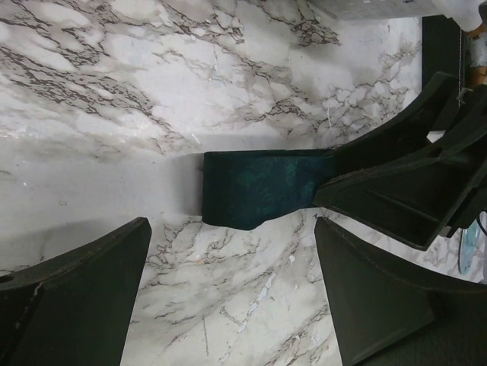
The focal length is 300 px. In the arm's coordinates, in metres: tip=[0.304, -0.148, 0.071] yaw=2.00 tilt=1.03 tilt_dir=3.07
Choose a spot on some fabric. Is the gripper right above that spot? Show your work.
Fabric: pixel (251, 187)
Spot straight below the gripper: (179, 214)
Error right in the image ≈ 0.024 m
Error up in the image ≈ 0.017 m
Image right, in the arm's axes = (cos(yaw), sin(yaw)) = (cos(2.00), sin(2.00)) = (-0.416, 0.909)
Image up, in the arm's axes = (-sin(yaw), cos(yaw)) = (-0.909, -0.416)
Move = error right × image right + error up × image up = 0.024 × (-0.416, 0.909) + 0.017 × (-0.909, -0.416) = (-0.025, 0.015) m
New position = tip + move = (0.304, -0.148) + (-0.025, 0.015) = (0.279, -0.133) m
Length of the move = √((-0.025)² + 0.015²) = 0.029 m
Lined up (within 0.02 m)? 0.029 ≥ 0.02, so no
